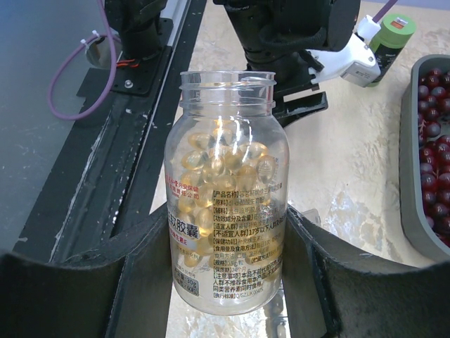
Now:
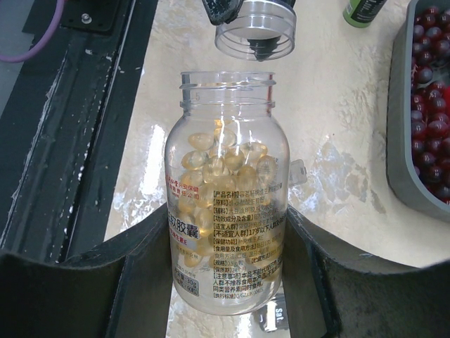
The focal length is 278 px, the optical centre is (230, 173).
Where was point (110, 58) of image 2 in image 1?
[146, 116]
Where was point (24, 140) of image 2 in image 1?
[70, 187]
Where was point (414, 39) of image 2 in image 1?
[419, 98]
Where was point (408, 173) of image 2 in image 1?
[420, 224]
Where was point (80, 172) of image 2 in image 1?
[115, 216]
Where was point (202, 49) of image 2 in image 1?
hidden
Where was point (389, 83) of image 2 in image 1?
[399, 136]
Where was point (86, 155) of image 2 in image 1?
[120, 200]
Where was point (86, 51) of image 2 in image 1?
[127, 110]
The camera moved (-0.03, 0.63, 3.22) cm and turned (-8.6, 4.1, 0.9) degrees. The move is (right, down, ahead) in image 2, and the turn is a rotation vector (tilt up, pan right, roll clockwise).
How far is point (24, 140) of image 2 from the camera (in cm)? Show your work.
Match in image 1: (70, 187)
Lens distortion: small
With the camera's turn undone = (70, 187) rotated by (8.6, -4.1, -0.9) degrees = (42, 148)
Shift in x = 42 - 24 = 18 px
Pixels from centre = 42 - 230 = -188 px
Depth = (focal length · move right - pixels from centre · move ahead) / shift = (278 · (-0.03) - (-188) · 3.22) / 18 = (-8.34 - (-605.36)) / 18 = 597.02 / 18 = 33.2 cm
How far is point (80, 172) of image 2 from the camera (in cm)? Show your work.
Match in image 1: (115, 216)
Lens distortion: small
With the camera's turn undone = (115, 216) rotated by (8.6, -4.1, -0.9) degrees = (93, 177)
Shift in x = 93 - 80 = 13 px
Pixels from centre = 93 - 230 = -137 px
Depth = (focal length · move right - pixels from centre · move ahead) / shift = (278 · (-0.03) - (-137) · 3.22) / 13 = (-8.34 - (-441.14)) / 13 = 432.8 / 13 = 33.3 cm
